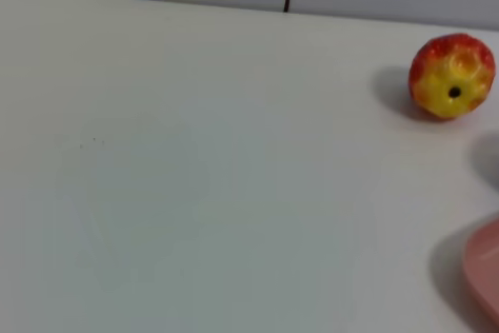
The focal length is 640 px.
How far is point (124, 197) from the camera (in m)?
0.469
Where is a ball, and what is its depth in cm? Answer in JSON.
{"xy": [451, 76], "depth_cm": 48.9}
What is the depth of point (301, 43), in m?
0.609
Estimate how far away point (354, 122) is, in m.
0.542
